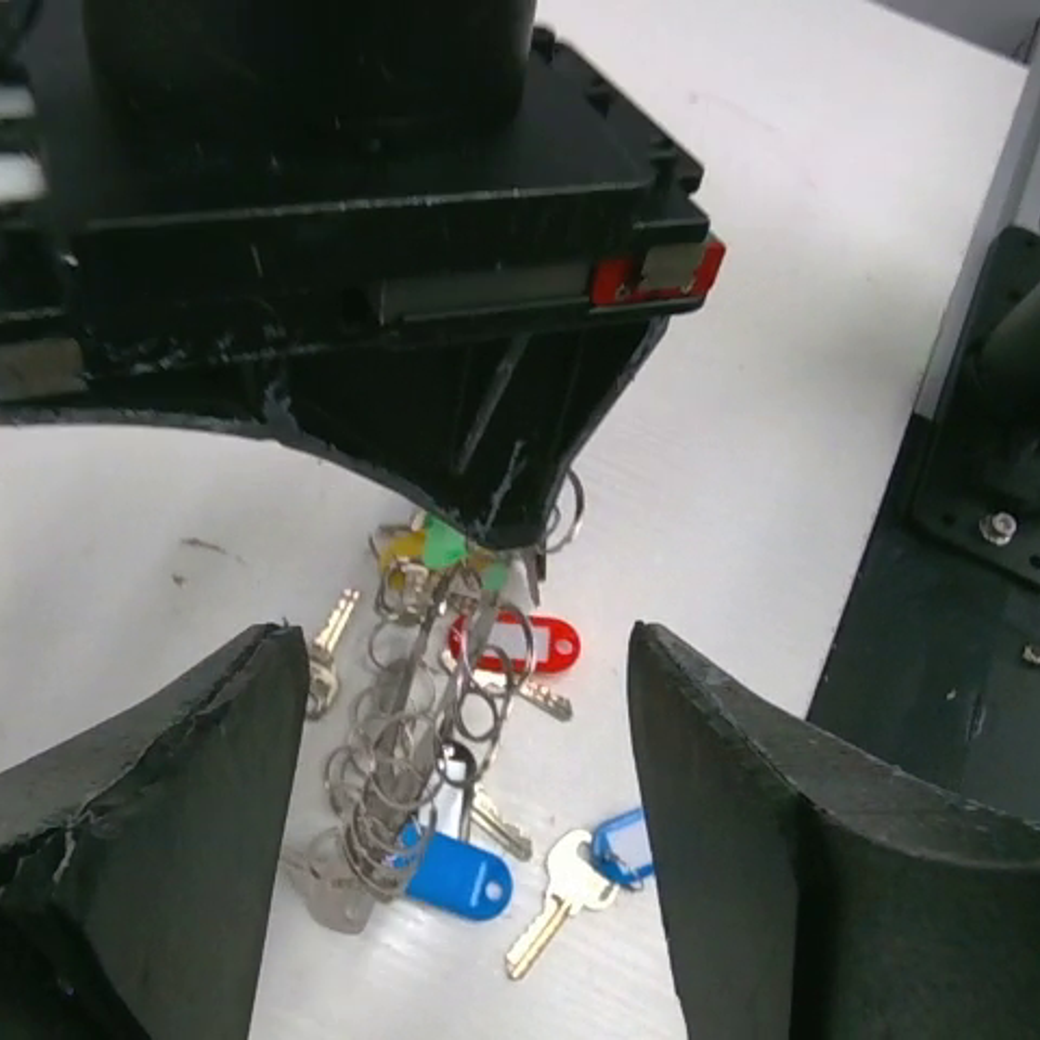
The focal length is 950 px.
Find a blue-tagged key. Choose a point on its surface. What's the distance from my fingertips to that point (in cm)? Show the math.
Where the fingertips would meet: pixel (463, 647), depth ≈ 14.9 cm
Blue-tagged key: pixel (622, 839), depth ≈ 32.8 cm
Ahead = object depth − fingertip depth = 32.8 − 14.9 = 17.9 cm
Right of the fingertips ≈ 5.4 cm
Down from the fingertips ≈ 8.9 cm
Total distance = √(ahead² + right² + down²) = √(17.9² + 5.4² + 8.9²) = 20.7 cm
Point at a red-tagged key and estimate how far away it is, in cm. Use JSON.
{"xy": [557, 640], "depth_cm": 35.8}
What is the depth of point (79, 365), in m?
0.122
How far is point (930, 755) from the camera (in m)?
0.344
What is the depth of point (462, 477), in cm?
18.5
